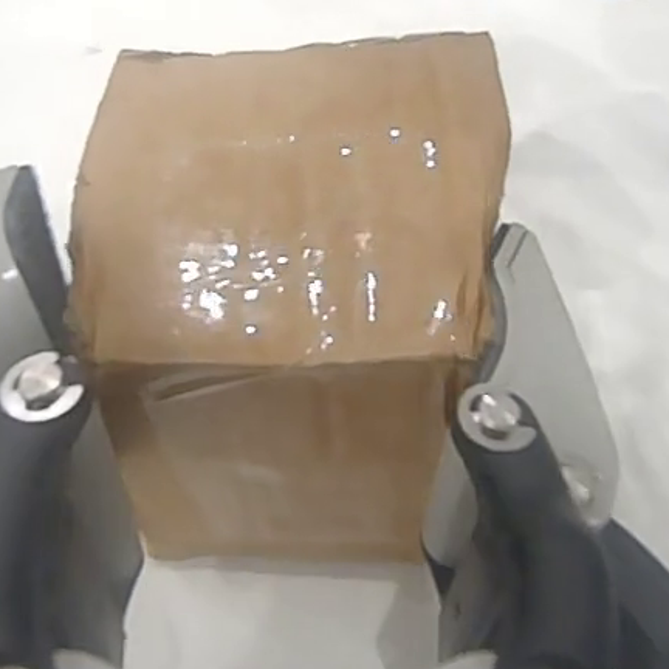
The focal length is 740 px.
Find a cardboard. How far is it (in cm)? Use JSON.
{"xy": [284, 223], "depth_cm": 11.8}
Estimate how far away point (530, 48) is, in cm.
29.4
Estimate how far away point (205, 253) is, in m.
0.116
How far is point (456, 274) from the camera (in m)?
0.112
